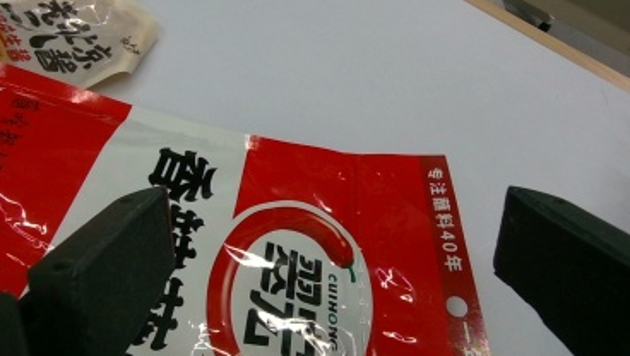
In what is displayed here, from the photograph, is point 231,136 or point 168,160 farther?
point 231,136

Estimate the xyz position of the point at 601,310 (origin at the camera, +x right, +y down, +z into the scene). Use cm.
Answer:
(5.2, 2.4, 6.9)

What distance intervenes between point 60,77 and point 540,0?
55.40 inches

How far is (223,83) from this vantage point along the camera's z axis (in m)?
0.208

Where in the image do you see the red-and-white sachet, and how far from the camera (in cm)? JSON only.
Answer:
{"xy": [309, 255], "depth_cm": 15.5}

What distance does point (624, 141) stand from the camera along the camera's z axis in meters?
0.281

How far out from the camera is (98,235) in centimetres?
6.6

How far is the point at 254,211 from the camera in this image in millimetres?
163

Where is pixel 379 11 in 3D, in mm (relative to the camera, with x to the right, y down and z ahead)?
(52, -137, 306)

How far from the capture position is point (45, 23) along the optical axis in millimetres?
193

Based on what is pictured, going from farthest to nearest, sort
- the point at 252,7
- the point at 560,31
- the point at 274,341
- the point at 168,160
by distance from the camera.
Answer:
the point at 560,31, the point at 252,7, the point at 168,160, the point at 274,341

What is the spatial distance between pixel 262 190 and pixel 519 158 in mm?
167

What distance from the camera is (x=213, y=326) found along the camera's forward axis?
12.9cm

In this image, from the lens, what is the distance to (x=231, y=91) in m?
0.206

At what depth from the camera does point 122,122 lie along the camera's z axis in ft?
0.535

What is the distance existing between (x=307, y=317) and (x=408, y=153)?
11.4cm

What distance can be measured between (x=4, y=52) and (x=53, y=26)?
0.128 ft

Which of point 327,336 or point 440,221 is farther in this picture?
point 440,221
